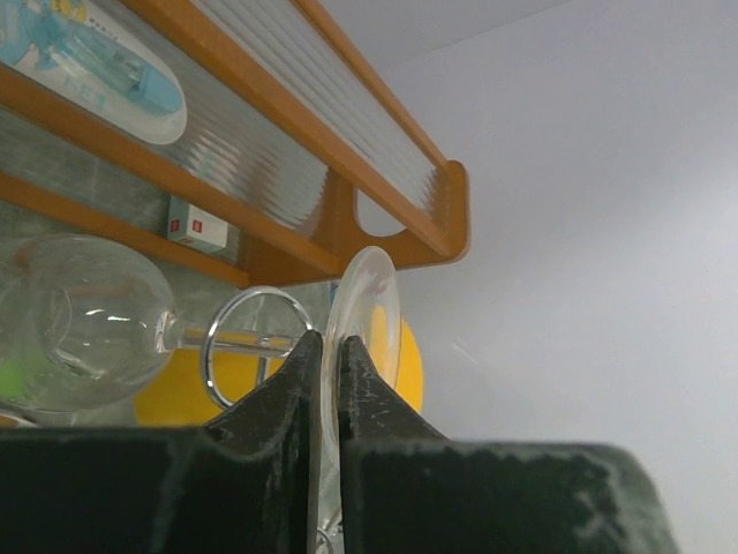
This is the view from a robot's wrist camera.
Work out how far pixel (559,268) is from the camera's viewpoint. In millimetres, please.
691 millimetres
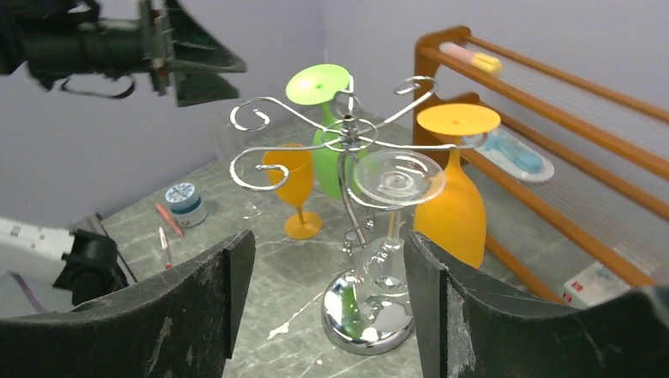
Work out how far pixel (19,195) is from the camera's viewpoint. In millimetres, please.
716 millimetres
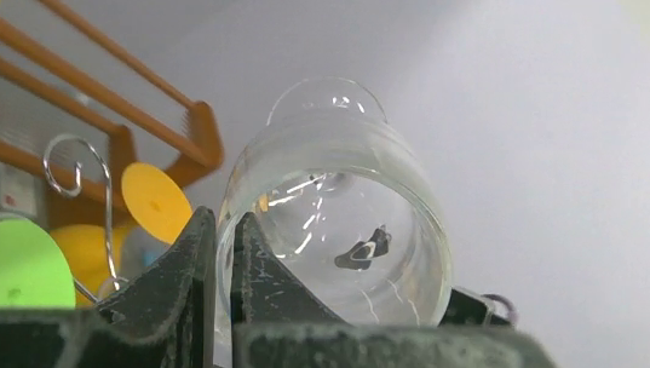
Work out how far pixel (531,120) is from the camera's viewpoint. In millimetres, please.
825 millimetres
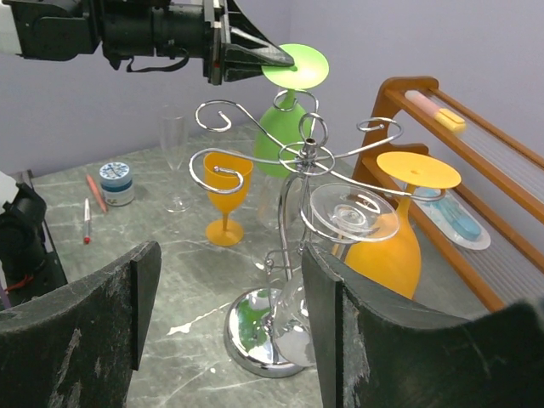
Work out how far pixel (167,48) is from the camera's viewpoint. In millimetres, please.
392 millimetres
